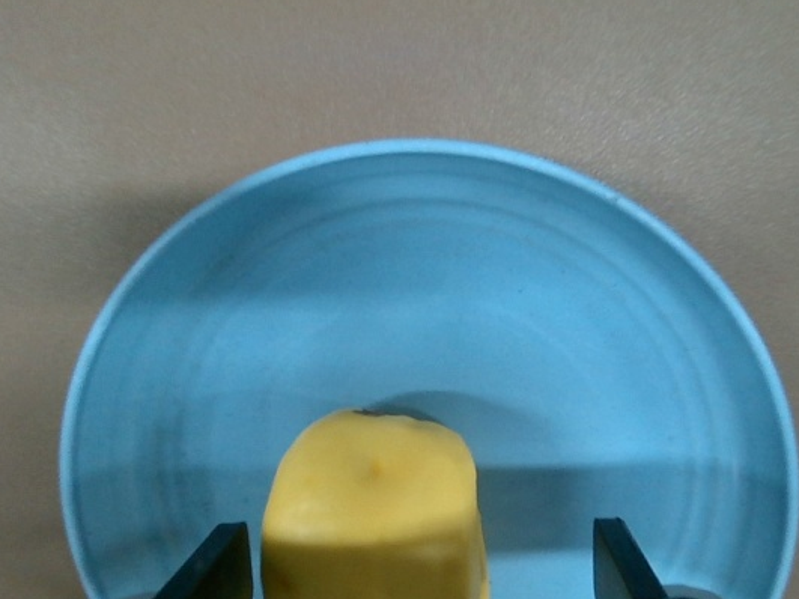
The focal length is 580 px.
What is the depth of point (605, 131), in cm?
15.4
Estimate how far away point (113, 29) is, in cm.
15.3
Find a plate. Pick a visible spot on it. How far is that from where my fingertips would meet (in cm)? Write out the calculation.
Where the fingertips would meet: pixel (422, 533), depth ≈ 16.4 cm
Plate: pixel (476, 288), depth ≈ 15.8 cm
Forward = object depth - fingertip depth = 15.8 - 16.4 = -0.6 cm
Right of the fingertips ≈ 1.5 cm
Down from the fingertips ≈ -6.9 cm
Straight-line distance = sqrt(forward^2 + right^2 + down^2) = sqrt((-0.6)^2 + 1.5^2 + (-6.9)^2) = 7.1 cm
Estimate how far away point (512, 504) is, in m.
0.172
